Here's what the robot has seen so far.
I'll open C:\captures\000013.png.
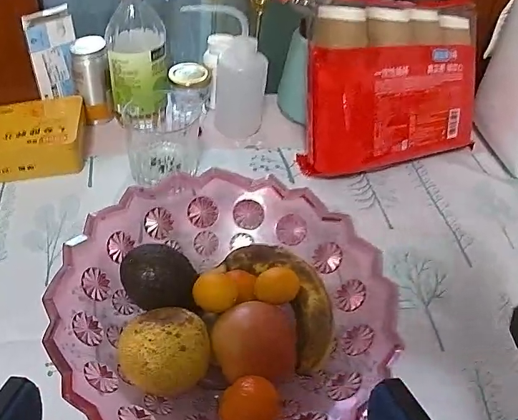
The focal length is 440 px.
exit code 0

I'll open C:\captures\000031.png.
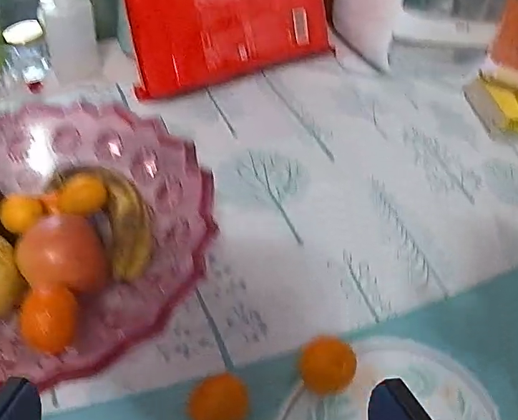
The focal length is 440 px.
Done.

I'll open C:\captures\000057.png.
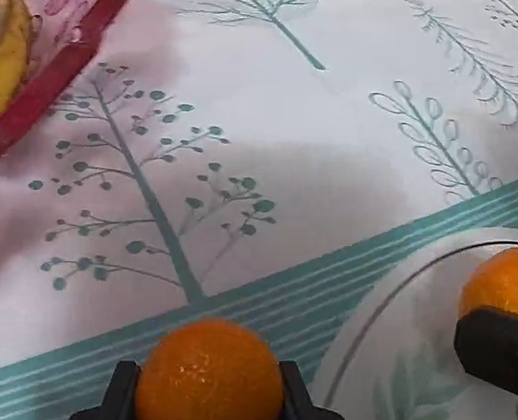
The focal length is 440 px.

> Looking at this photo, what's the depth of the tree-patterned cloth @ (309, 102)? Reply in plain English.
Approximately 193 millimeters.
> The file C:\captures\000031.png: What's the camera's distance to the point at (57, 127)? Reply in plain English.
Close to 375 millimeters.
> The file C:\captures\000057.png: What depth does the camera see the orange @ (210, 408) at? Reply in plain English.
Maybe 87 millimeters.
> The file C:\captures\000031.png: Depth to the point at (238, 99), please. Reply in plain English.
It's roughly 519 millimeters from the lens.
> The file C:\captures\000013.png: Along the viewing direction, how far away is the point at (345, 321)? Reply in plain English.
Roughly 359 millimeters.
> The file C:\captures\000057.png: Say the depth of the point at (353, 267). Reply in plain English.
151 millimeters from the camera.
